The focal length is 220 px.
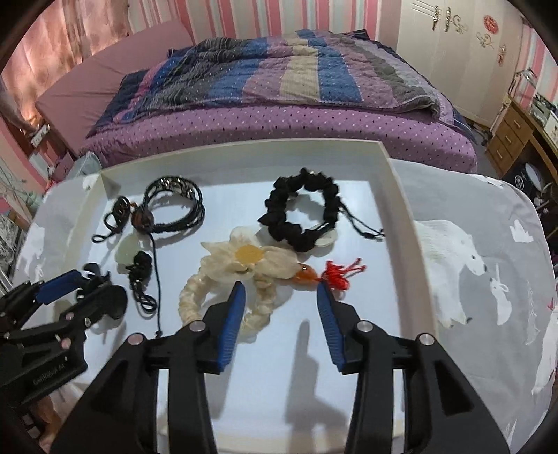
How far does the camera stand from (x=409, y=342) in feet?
0.220

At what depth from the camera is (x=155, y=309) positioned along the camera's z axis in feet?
0.489

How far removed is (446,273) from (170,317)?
24.0cm

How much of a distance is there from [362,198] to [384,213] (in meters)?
0.025

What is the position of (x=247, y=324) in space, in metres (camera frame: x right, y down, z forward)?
(-0.022, 0.065, 0.134)

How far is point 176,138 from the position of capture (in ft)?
2.634

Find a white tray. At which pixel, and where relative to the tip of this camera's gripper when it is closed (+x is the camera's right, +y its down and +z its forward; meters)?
(405, 217), offset (0.097, -0.046, 0.018)

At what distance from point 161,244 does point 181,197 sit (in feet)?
0.173

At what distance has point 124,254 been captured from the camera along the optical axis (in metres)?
0.170

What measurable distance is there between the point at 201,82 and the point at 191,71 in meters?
0.312

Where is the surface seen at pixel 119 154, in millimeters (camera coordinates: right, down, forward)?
(-861, -402, 869)

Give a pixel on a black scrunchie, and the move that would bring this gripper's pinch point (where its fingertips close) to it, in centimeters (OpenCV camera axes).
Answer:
(303,217), offset (2.0, -4.7, 5.4)

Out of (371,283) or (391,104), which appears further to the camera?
(391,104)

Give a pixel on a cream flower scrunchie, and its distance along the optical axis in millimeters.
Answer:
(244, 265), 139 millimeters

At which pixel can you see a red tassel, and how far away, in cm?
(335, 276), 14.4 cm

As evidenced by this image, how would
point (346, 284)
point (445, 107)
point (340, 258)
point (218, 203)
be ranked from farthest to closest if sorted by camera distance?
point (445, 107) > point (218, 203) > point (340, 258) > point (346, 284)

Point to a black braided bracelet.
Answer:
(178, 203)

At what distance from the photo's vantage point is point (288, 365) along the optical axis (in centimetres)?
12.8

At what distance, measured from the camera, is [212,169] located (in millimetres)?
201

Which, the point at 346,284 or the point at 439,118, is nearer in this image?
the point at 346,284

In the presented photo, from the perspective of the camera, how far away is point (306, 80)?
76.0 centimetres

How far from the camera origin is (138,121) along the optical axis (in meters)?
0.838
